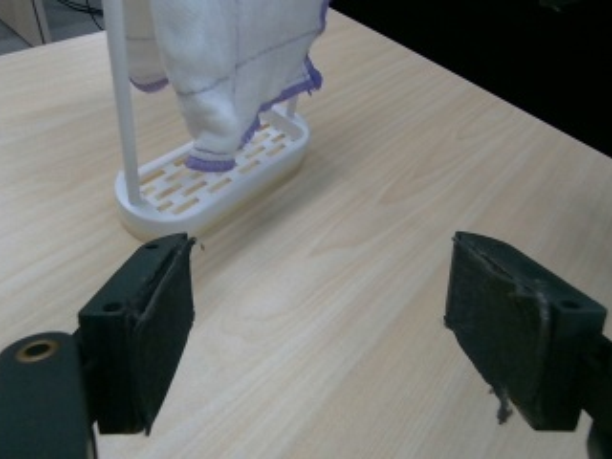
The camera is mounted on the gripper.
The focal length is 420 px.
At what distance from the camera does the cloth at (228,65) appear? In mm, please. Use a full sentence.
The depth of the cloth at (228,65) is 186 millimeters.
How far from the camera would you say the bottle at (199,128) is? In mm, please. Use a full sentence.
I don't see any bottle in this image.
